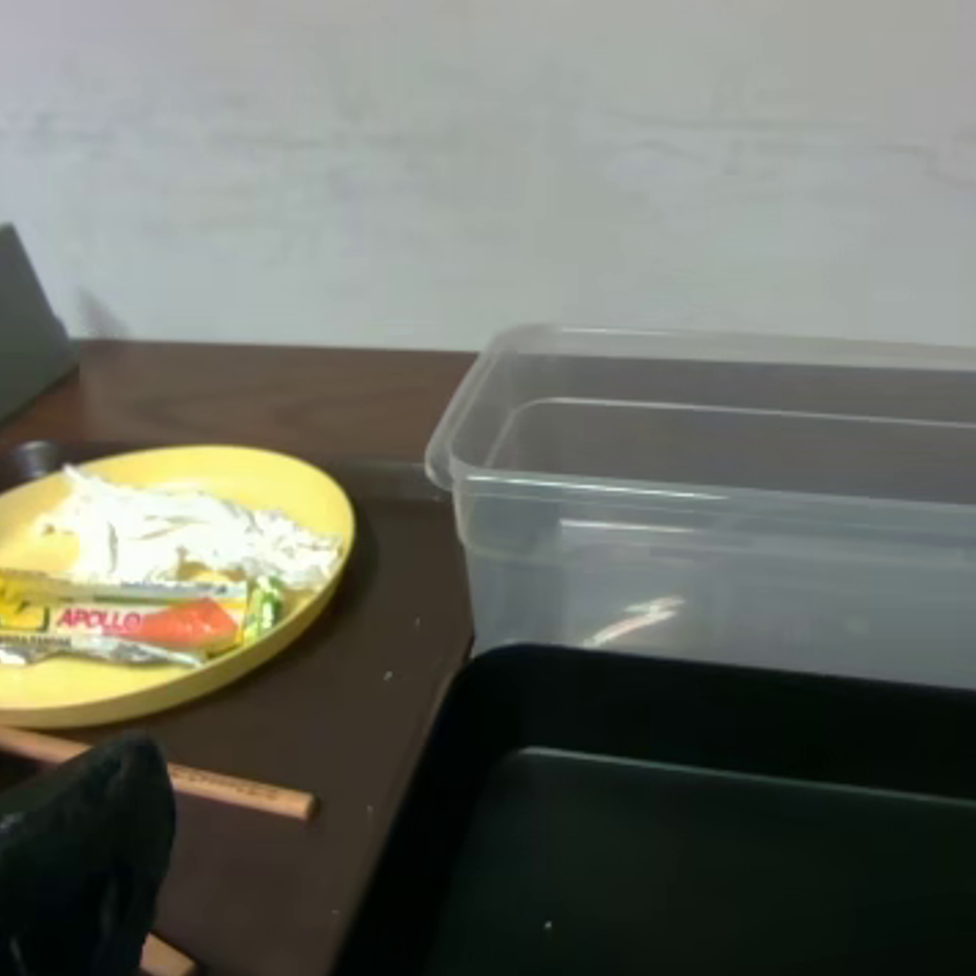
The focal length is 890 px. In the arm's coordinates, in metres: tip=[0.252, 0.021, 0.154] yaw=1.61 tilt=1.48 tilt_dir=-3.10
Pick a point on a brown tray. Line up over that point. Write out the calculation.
Brown tray: at (316, 725)
Going straight down, the gripper lands: below the picture
Offset right in the picture ≈ -0.109 m
Offset up in the picture ≈ 0.171 m
Picture right, in the arm's axes = (cos(yaw), sin(yaw)) = (cos(1.61), sin(1.61)) = (-0.039, 0.999)
Picture up, in the arm's axes = (-sin(yaw), cos(yaw)) = (-0.999, -0.039)
Move = offset right × picture right + offset up × picture up = -0.109 × (-0.039, 0.999) + 0.171 × (-0.999, -0.039) = (-0.167, -0.116) m
New position = tip + move = (0.252, 0.021) + (-0.167, -0.116) = (0.085, -0.095) m
Distance to move = √((-0.167)² + (-0.116)²) = 0.203 m
Lined up before the move (within 0.02 m)? 0.203 ≥ 0.02, so no
